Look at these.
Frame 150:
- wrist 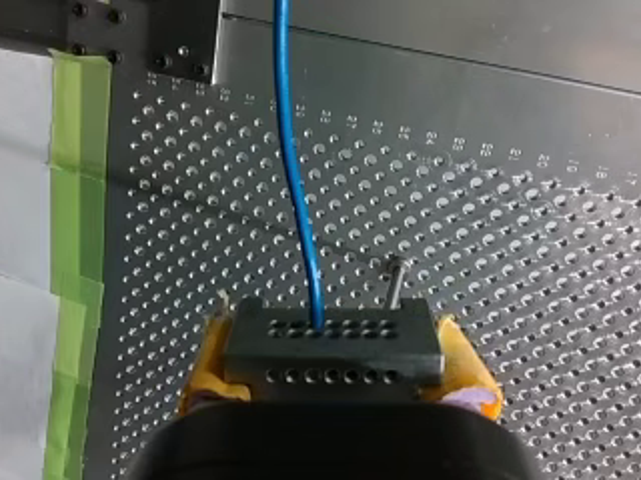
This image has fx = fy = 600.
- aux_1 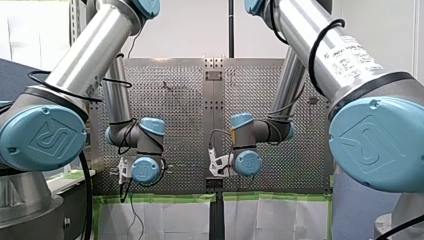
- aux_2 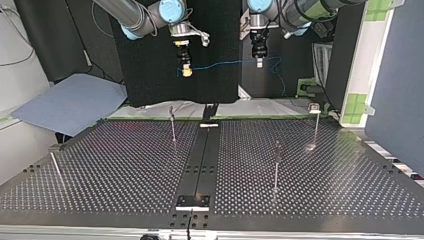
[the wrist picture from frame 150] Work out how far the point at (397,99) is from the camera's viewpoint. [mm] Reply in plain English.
Its depth is about 438 millimetres.
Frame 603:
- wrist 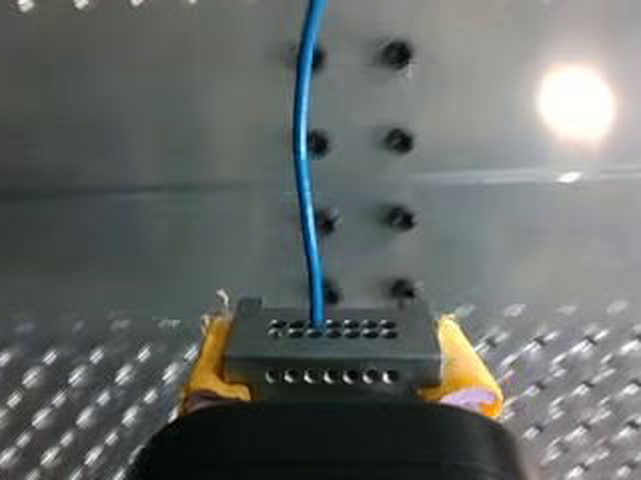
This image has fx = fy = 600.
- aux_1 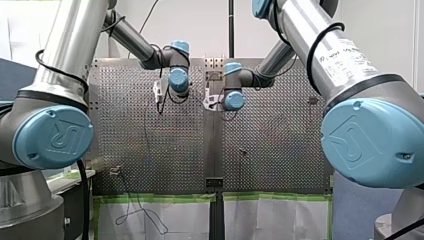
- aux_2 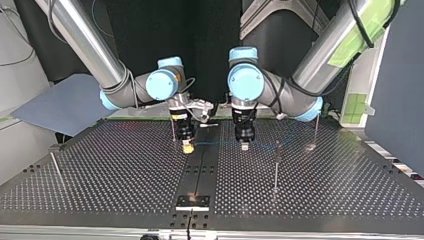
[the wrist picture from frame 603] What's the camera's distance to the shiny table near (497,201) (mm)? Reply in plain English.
The shiny table near (497,201) sits about 229 millimetres away.
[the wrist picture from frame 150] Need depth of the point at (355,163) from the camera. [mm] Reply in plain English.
I'd estimate 458 millimetres.
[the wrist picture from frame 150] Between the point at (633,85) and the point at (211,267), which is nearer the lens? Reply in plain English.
The point at (633,85) is in front.
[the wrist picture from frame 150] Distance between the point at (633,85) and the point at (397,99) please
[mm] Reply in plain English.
156 millimetres
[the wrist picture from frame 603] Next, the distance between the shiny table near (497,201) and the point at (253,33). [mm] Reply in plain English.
My estimate is 109 millimetres.
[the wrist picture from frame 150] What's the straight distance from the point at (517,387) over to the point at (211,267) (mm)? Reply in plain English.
Looks like 271 millimetres.
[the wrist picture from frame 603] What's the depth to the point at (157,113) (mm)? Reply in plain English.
Somewhere near 224 millimetres.
